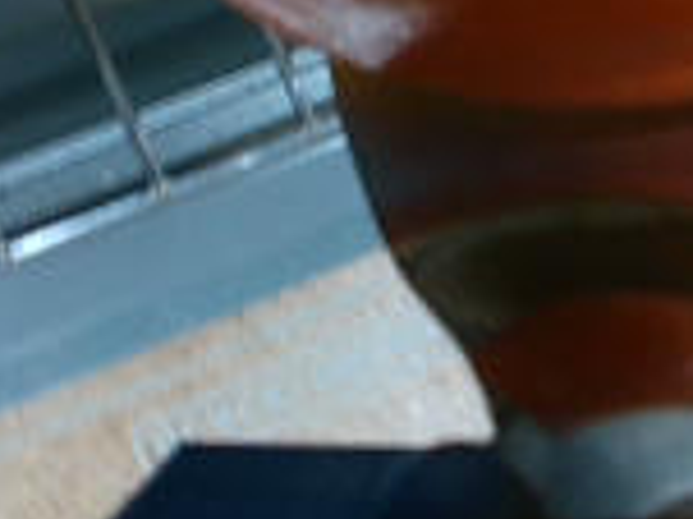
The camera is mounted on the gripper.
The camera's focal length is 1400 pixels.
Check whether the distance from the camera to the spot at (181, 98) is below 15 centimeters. nope
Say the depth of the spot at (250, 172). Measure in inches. Roughly 8.6 inches.
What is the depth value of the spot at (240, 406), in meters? 0.297 meters or so.
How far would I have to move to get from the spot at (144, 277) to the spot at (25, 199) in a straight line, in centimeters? Straight line: 2.5 centimeters.
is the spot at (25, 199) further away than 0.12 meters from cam yep
